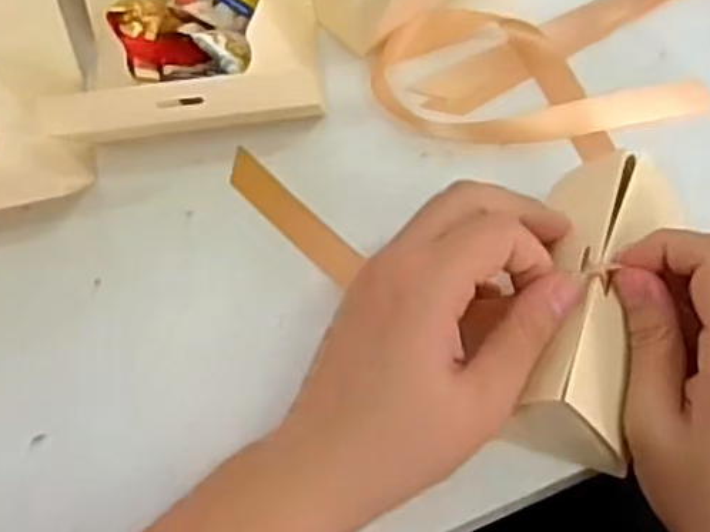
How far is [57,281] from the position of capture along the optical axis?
470 mm

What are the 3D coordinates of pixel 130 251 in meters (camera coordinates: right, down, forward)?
(-0.113, -0.008, 0.475)

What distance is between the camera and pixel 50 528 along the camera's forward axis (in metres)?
0.407

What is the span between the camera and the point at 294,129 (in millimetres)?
502

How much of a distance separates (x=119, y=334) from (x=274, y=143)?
0.130 meters

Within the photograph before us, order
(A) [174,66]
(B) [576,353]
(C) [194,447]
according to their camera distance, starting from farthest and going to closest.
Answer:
(A) [174,66] → (C) [194,447] → (B) [576,353]

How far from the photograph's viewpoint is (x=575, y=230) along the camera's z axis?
399 mm

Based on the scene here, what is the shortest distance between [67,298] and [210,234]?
7.5 cm

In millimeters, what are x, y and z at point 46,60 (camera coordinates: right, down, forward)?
(-168, -114, 515)

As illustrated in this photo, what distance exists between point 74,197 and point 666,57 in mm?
336

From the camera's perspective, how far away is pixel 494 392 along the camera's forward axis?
1.134 feet

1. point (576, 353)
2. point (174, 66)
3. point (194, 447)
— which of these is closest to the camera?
point (576, 353)

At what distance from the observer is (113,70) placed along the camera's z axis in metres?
0.480

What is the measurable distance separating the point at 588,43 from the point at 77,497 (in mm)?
353

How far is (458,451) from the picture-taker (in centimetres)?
34.0

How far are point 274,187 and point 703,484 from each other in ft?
0.849

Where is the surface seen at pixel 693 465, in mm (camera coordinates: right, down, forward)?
(134, 79, 349)

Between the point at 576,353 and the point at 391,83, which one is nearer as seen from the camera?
the point at 576,353

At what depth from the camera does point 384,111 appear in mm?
499

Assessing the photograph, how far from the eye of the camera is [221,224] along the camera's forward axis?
1.561 feet

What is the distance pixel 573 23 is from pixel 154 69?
9.32 inches

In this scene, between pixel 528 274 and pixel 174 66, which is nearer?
pixel 528 274

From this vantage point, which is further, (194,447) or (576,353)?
(194,447)
